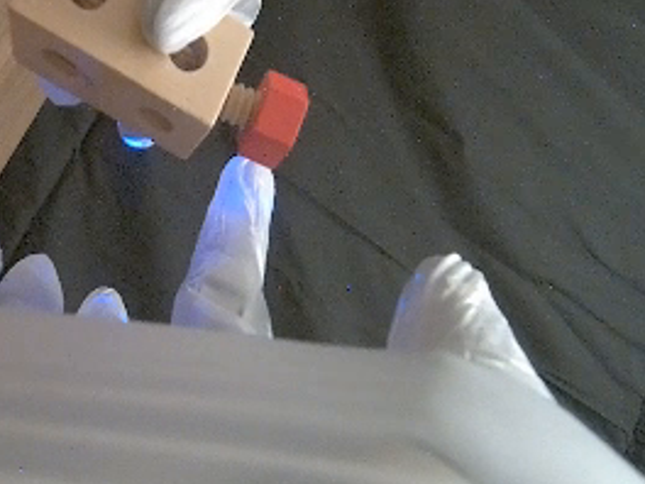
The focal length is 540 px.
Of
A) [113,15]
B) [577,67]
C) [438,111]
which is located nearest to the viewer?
[113,15]

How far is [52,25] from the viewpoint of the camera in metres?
0.13

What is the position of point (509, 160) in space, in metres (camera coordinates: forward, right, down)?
(0.763, 0.209, -0.093)

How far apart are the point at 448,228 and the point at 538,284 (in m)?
0.13

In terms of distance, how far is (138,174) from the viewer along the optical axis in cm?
53.9

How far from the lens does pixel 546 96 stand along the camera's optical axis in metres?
0.80

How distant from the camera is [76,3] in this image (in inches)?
5.35

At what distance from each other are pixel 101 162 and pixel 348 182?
28.2cm

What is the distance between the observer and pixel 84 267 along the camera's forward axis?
50.3 cm

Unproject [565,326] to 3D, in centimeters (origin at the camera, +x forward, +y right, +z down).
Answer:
(77.6, 27.0, 9.3)

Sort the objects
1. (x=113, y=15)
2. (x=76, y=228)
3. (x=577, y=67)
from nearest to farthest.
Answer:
(x=113, y=15) → (x=76, y=228) → (x=577, y=67)

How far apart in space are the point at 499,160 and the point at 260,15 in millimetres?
334

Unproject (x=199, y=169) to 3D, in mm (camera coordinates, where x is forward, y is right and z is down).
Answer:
(571, -133, -72)

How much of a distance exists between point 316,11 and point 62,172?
1.145 feet

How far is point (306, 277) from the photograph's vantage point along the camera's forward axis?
61.9 centimetres

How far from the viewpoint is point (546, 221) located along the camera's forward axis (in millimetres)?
779

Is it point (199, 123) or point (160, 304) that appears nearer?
point (199, 123)

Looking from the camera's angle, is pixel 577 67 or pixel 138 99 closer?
pixel 138 99

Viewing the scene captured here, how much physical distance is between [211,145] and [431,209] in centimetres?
27.3

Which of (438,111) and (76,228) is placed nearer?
(76,228)

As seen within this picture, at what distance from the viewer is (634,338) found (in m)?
0.82

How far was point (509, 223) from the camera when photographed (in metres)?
0.75

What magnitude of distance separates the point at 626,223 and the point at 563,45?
223 millimetres
